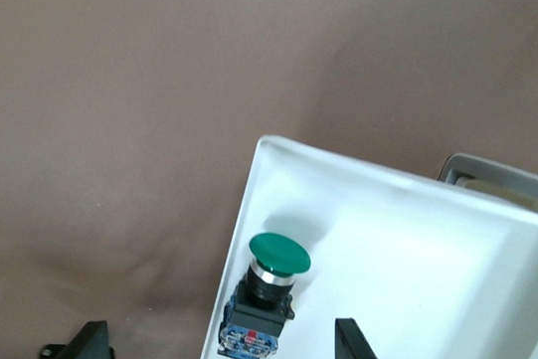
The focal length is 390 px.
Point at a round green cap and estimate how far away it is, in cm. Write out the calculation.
Position in the image: (276, 252)
Edges: (250, 240), (308, 269)
Apparent size = sqrt((308 - 250)^2 + (269 - 240)^2) = 65 px
Real size ≈ 3.9 cm
Depth = focal length * real size / apparent size = 390 * 3.9 / 65 = 23.4 cm
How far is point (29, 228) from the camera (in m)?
0.343
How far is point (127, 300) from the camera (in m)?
0.359
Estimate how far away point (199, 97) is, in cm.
30.6
